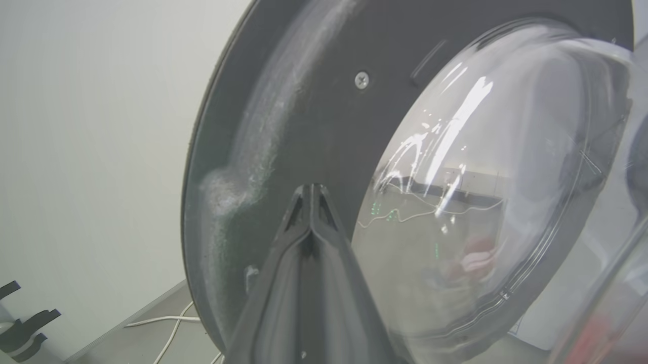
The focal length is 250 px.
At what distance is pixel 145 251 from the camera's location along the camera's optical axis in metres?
0.536

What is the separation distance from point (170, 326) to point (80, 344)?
17.5cm

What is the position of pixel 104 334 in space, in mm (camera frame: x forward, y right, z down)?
(519, -478, 351)

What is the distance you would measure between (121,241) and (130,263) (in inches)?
2.28

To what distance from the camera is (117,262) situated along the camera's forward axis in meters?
0.501

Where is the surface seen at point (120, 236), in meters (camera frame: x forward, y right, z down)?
(0.493, -0.408, 0.125)

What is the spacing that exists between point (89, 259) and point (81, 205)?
11.5cm

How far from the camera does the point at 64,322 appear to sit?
0.455 m

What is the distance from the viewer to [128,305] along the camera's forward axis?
21.23 inches

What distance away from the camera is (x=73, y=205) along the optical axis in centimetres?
42.6

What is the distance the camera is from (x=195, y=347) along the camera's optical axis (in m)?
0.557

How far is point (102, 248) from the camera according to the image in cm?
47.4

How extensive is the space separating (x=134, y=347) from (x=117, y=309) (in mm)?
110

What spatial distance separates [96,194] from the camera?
1.464 feet

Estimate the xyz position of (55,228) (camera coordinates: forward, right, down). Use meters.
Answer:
(0.417, -0.472, 0.093)

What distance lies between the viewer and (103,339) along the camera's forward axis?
1.758 feet
